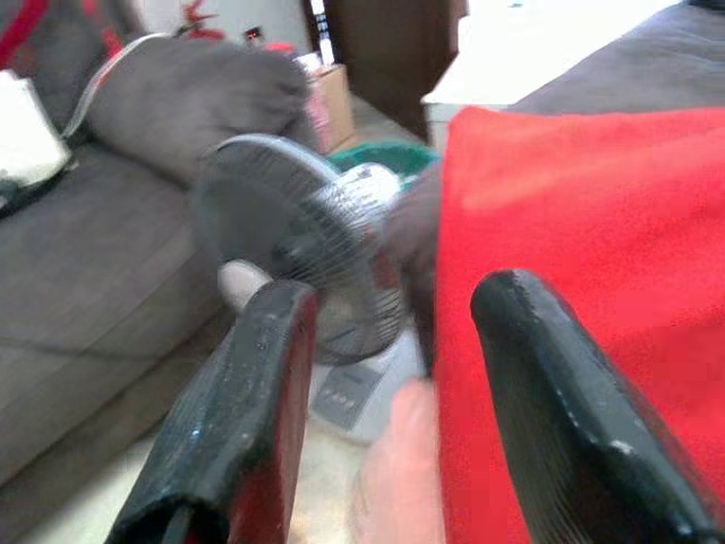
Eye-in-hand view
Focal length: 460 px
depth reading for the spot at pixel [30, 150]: 31.1 inches
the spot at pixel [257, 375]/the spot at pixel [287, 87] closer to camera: the spot at pixel [257, 375]
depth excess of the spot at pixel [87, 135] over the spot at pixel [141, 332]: 9.4 inches
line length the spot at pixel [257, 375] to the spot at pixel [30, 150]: 37.4 inches
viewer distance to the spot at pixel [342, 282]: 22.8 inches
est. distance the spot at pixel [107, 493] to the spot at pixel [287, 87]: 31.1 inches
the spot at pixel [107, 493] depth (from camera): 33.0 inches
